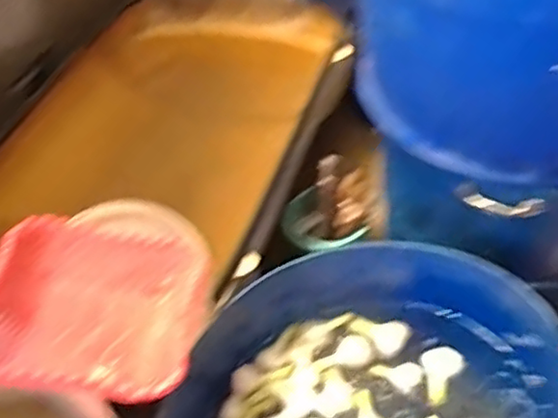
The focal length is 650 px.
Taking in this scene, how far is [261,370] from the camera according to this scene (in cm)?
114.7

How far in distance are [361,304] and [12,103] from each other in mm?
1130

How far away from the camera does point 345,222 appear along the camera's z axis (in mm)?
1552

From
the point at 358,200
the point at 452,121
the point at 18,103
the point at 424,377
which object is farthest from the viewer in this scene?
the point at 18,103

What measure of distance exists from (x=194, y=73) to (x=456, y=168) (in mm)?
1185

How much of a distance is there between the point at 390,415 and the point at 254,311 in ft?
0.93

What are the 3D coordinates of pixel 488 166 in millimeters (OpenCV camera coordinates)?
(340, -70, 1049)

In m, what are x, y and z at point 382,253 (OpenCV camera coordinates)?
(0.182, 0.079, 1.146)

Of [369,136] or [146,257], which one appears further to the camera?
[369,136]

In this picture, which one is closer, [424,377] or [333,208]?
[424,377]

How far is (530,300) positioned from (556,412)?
176mm

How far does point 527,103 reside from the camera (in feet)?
2.99

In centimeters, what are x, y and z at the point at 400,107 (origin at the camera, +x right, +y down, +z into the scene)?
(20.0, -16.7, 107.0)

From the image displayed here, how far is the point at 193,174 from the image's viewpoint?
2.18m

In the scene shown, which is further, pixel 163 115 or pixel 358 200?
pixel 163 115

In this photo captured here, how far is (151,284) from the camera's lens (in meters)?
0.96

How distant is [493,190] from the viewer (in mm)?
1076

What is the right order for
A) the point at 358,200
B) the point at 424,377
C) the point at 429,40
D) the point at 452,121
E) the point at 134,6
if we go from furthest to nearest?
the point at 134,6 → the point at 358,200 → the point at 424,377 → the point at 452,121 → the point at 429,40

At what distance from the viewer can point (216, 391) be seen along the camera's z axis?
1151mm

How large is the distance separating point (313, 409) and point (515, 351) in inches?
13.59

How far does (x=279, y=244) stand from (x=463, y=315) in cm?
60.8

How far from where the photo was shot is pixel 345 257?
1.15 metres

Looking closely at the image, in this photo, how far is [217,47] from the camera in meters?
2.02
